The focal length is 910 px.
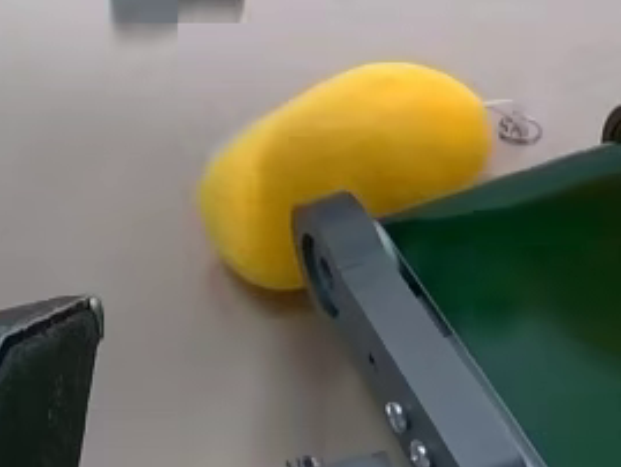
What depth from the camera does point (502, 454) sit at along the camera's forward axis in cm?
17.7

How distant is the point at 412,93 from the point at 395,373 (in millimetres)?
128

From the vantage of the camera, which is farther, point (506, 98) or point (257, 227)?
point (506, 98)

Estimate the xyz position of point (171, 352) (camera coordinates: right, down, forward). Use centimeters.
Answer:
(-4.2, 3.6, 27.6)

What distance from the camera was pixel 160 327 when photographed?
0.284 metres

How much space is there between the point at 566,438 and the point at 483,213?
6.9cm

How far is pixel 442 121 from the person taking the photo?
295 millimetres

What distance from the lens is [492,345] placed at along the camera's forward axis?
0.654 feet

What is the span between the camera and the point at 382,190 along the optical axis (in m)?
0.281

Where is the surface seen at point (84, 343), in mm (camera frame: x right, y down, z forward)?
(-23, 11, 93)

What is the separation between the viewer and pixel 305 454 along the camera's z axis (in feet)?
0.821

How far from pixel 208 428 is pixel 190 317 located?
4.2cm

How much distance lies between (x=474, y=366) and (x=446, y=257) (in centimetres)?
3.4

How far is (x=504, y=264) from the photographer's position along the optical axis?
8.58 inches

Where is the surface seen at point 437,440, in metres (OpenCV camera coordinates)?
(0.026, 0.042, 0.182)

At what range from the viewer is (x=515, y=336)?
201 millimetres

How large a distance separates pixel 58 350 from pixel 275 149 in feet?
0.666

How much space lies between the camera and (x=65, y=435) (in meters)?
0.088

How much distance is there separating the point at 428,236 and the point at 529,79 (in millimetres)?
167
